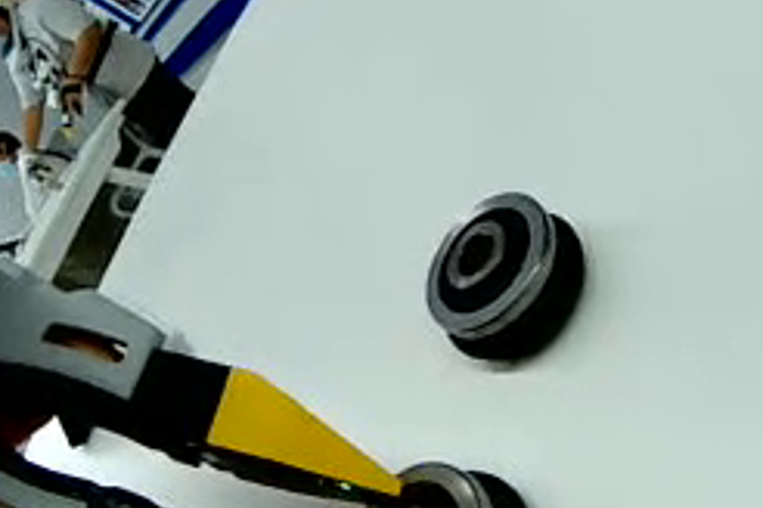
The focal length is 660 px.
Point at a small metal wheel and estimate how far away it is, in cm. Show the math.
Location: (507, 277)
Edge pixels: (449, 337), (563, 223)
Span in pixels = √((563 - 449)² + (337 - 223)²) = 161 px
Real span ≈ 4.1 cm
Depth = focal length × real span / span in pixels = 660 × 4.1 / 161 = 16.8 cm
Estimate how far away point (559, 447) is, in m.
0.137
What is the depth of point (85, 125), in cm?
242.1
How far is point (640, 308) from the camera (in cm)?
13.7
